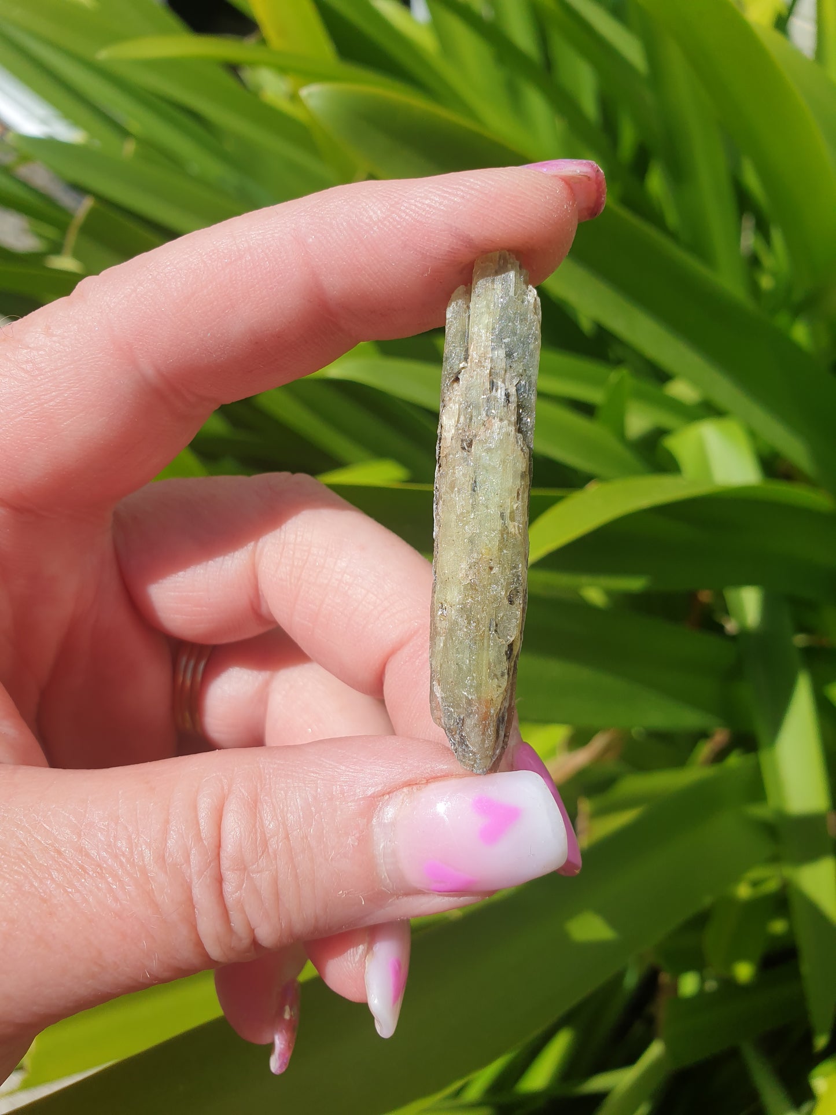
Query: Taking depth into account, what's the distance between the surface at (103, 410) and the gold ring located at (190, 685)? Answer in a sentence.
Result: I get 5 cm.
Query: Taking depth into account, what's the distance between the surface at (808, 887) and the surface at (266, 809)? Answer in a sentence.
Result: I get 8 cm.
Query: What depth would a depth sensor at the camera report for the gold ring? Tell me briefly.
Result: Roughly 14 cm from the viewpoint.
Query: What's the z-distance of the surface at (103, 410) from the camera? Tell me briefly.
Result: Estimated at 11 cm.
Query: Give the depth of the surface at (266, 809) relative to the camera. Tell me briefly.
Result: 10 cm from the camera.
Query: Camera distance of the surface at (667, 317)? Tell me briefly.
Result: Approximately 14 cm.
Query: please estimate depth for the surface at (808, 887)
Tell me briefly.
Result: Approximately 14 cm.
